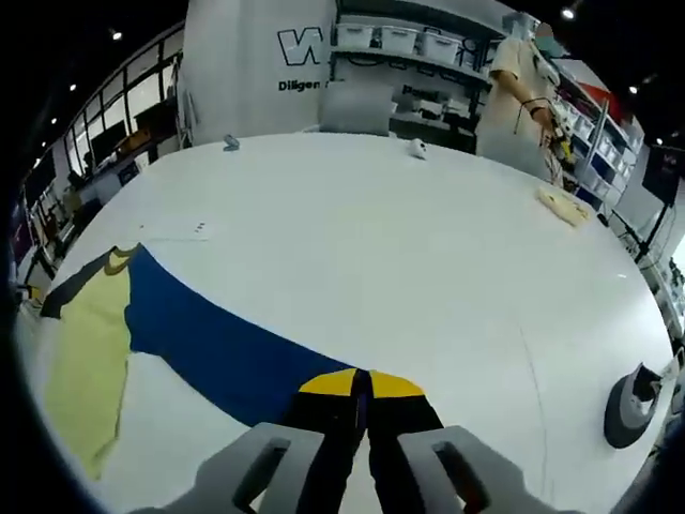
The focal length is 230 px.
Distance of the point at <275, 446> relative to the point at <410, 403> in m?
0.053 m.
How far away does the point at <275, 446> sit from the point where this was shot in m?
0.050 m.
Please tell me the depth of the point at <410, 403> as seen from the camera. Report lengths in m.
0.076 m.
